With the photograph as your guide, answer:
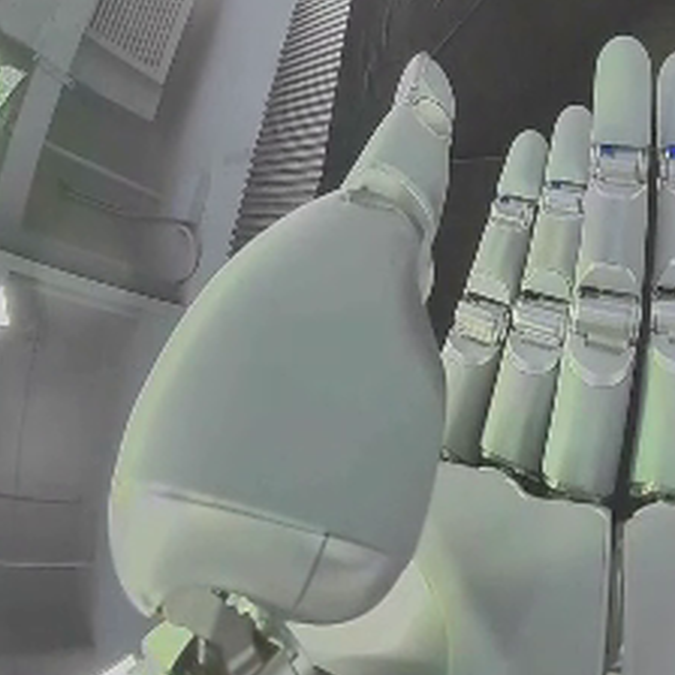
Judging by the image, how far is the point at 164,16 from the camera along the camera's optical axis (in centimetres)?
168.9

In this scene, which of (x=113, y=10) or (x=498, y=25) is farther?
(x=113, y=10)

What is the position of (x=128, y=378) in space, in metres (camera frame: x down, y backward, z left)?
(0.197, -1.966, 1.054)

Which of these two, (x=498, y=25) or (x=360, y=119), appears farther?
(x=360, y=119)

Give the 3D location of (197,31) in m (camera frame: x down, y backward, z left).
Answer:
(-1.218, -1.806, 0.769)

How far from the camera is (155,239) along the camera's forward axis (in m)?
1.961

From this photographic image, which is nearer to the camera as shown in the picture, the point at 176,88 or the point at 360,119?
the point at 360,119

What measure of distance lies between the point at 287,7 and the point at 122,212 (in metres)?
1.118

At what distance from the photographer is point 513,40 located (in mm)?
757

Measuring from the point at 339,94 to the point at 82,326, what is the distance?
149.9cm

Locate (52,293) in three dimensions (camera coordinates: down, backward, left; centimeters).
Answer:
(-9.9, -169.9, 134.0)

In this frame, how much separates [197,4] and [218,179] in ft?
2.598

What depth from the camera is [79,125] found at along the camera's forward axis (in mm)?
1602

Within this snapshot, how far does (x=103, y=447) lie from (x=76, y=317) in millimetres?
525

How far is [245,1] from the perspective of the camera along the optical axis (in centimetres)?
182.8

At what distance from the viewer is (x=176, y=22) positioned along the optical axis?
173.7cm

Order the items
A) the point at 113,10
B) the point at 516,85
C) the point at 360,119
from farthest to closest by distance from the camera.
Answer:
the point at 113,10, the point at 360,119, the point at 516,85

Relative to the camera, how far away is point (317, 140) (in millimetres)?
1290

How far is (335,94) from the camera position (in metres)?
1.242

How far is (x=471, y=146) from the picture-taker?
83.8cm

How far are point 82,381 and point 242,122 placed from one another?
50.28 inches

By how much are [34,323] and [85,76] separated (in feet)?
3.012

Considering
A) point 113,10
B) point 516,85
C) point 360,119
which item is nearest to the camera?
point 516,85
